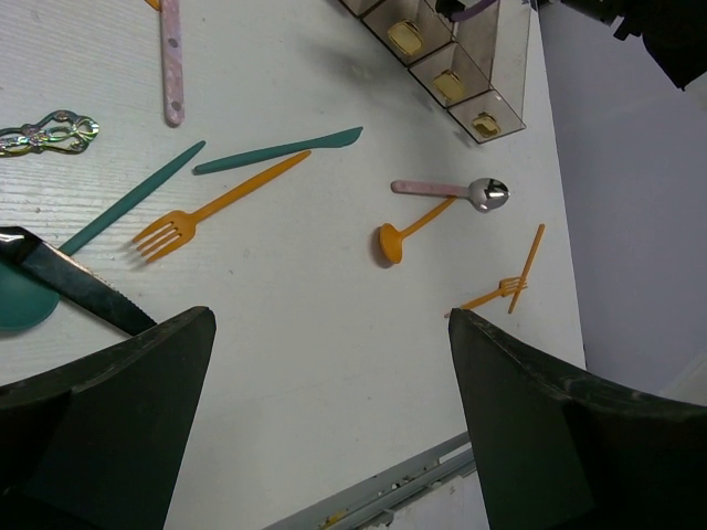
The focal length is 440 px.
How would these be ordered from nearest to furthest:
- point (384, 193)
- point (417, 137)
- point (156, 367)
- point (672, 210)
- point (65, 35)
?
1. point (156, 367)
2. point (65, 35)
3. point (384, 193)
4. point (417, 137)
5. point (672, 210)

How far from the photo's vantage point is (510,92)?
1.791 ft

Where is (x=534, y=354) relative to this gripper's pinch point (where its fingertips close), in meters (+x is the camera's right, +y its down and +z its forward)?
(0.049, 0.003, -0.050)

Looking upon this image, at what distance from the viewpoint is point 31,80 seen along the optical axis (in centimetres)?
24.7

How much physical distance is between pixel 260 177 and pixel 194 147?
2.10 inches

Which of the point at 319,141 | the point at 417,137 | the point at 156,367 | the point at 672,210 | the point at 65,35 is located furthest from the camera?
the point at 672,210

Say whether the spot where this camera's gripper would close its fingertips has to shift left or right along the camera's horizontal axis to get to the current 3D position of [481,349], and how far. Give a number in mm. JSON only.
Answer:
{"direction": "right", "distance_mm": 42}

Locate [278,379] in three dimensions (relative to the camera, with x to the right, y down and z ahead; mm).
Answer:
(-52, 86, 337)

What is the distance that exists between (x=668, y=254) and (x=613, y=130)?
9.36 inches

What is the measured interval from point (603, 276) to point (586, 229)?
9.3cm

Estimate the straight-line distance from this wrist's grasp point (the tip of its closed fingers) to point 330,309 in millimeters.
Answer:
232

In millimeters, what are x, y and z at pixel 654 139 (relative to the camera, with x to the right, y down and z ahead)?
(524, -220, 726)

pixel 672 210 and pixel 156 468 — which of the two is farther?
pixel 672 210

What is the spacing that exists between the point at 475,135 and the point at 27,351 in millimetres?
525

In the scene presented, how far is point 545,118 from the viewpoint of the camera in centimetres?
75.9

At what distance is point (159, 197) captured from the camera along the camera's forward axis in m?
0.29

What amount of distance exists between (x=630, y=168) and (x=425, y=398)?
600 millimetres

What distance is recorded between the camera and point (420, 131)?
49.9 centimetres

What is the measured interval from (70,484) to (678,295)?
87.1cm

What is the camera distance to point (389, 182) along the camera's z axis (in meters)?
0.45

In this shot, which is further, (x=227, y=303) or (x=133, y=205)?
(x=227, y=303)

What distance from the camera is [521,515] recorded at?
90 millimetres

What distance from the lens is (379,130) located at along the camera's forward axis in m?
0.45

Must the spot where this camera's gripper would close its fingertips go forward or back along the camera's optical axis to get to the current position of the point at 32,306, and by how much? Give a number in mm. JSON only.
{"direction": "forward", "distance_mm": 79}

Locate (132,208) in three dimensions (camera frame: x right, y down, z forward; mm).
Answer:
(-136, -39, 275)

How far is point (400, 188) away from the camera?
455 millimetres

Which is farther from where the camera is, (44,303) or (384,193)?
(384,193)
